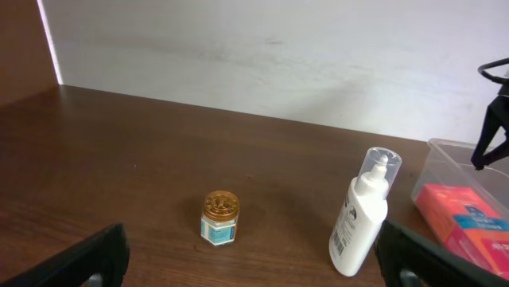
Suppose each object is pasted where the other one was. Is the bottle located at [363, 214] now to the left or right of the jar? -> left
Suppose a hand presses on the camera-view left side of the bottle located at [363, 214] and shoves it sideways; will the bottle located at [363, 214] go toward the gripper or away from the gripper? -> away from the gripper
